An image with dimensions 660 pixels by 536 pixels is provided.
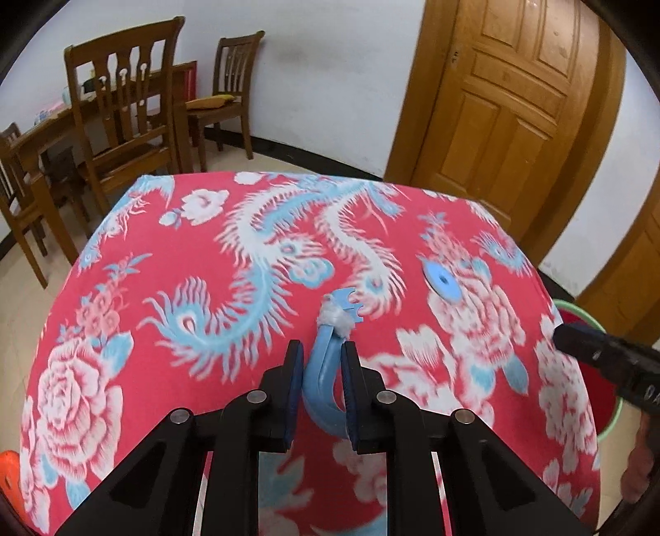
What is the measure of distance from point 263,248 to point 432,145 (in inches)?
56.03

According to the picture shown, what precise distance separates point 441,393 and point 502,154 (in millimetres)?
1424

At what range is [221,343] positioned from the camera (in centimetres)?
16.0

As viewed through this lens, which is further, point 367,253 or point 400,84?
point 400,84

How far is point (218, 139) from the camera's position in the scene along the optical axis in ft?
5.34

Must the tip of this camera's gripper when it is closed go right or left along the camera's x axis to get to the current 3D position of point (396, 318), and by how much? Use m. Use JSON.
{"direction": "right", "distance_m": 0.056}

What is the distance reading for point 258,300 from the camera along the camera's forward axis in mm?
187

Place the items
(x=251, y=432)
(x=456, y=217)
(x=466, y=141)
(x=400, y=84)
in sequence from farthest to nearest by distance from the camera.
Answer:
(x=466, y=141)
(x=400, y=84)
(x=456, y=217)
(x=251, y=432)

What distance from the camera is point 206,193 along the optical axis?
0.902ft

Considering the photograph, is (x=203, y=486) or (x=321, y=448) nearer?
(x=203, y=486)

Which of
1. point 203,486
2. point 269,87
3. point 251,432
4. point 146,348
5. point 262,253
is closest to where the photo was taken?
point 251,432

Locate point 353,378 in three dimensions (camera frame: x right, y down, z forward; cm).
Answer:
(1.0, 3.5, 8.7)

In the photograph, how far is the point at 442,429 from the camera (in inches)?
2.52

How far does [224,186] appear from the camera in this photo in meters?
0.29

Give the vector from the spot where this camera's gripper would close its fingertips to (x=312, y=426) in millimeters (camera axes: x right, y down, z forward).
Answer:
(-7, 50, 3)

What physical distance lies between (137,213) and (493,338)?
1.317 ft

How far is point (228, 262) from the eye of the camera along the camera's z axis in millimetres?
207

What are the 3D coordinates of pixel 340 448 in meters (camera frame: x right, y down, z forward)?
(0.010, 0.097, 0.126)

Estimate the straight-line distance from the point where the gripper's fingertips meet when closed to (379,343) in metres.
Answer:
0.06

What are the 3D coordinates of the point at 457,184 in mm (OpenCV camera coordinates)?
(778, -574, 1272)

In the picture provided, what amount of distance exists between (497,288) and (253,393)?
263mm

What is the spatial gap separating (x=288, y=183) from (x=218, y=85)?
1.68 meters

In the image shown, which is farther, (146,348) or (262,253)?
(262,253)

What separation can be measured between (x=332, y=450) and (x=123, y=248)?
0.26 metres

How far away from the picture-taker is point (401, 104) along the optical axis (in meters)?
0.96

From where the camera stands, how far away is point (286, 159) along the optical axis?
5.115ft

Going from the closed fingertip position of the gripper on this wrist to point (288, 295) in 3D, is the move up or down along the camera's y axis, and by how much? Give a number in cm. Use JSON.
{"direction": "up", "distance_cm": 2.4}
